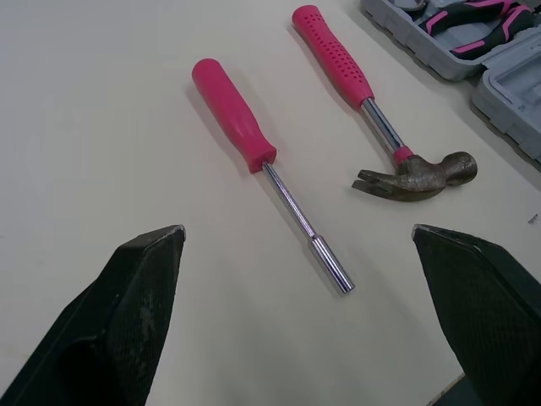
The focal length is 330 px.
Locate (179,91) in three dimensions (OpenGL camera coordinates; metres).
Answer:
(-0.063, 0.077, -0.233)

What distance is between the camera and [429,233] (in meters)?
0.091

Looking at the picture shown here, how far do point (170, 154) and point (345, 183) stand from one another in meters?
0.111

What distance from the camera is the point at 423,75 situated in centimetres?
25.3

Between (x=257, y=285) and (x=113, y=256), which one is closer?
(x=113, y=256)

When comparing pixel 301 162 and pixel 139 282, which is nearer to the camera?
pixel 139 282

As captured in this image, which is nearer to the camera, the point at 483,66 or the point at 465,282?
the point at 465,282

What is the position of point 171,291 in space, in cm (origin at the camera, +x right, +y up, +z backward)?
(-2.6, -2.4, -8.9)

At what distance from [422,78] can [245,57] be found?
0.444ft

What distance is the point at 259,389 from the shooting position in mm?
149

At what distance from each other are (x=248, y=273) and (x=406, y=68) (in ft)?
0.653

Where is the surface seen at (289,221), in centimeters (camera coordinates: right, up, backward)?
(1.1, -1.1, -19.5)

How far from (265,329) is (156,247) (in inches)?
4.04

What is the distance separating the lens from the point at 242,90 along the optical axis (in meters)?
0.237

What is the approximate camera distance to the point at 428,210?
20.2cm

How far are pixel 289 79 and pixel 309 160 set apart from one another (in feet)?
0.231

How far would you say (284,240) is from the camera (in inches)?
7.43

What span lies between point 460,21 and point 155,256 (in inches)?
12.38

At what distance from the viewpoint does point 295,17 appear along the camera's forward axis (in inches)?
10.23

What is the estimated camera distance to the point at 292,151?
0.708 feet

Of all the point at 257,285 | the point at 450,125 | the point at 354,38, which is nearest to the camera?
the point at 257,285

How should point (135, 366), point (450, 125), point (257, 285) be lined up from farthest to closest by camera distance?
point (450, 125)
point (257, 285)
point (135, 366)

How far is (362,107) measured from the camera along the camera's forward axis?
0.748 feet
